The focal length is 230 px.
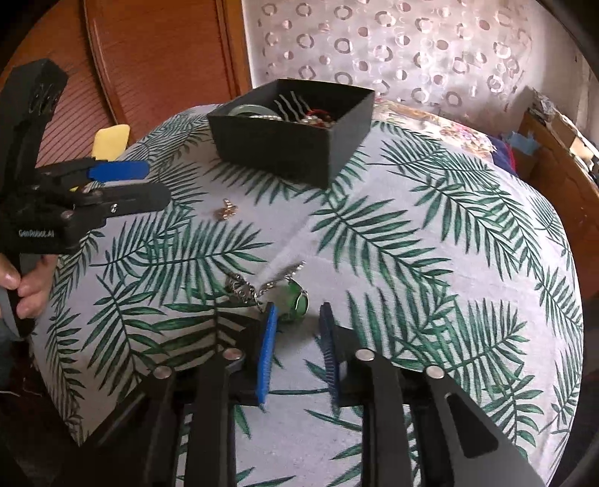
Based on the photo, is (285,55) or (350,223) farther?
(285,55)

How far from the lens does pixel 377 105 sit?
1.017 m

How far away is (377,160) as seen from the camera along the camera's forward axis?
215mm

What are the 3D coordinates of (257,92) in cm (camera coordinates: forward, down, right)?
(22.6, -17.6, -4.8)

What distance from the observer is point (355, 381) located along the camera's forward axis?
0.066 metres

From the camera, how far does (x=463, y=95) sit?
120.2cm

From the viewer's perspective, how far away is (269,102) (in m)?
0.245

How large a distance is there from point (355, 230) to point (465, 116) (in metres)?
2.055

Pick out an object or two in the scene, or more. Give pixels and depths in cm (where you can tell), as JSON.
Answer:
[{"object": "small gold ornament", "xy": [226, 211], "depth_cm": 17.7}, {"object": "silver chain", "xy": [245, 289]}, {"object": "black open box", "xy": [284, 138], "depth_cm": 16.7}]

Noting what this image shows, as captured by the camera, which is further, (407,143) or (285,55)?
(285,55)

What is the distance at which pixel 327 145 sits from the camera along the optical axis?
0.505 feet

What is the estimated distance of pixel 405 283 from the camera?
0.135 m

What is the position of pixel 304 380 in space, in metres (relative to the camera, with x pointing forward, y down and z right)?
(0.107, 0.071, 0.003)

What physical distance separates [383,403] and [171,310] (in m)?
0.137

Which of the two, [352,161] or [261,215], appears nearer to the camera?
[261,215]

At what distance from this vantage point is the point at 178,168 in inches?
9.21

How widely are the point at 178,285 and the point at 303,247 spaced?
0.092m

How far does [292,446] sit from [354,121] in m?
0.235
